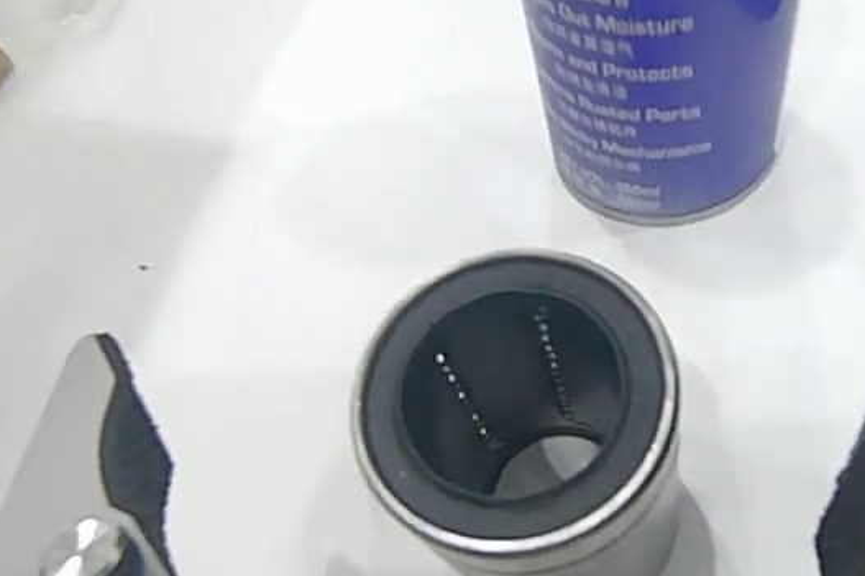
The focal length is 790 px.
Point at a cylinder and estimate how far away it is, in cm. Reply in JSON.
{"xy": [517, 401], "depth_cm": 16.2}
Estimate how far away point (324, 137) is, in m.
0.256
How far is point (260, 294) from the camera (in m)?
0.227
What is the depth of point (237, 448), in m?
0.203
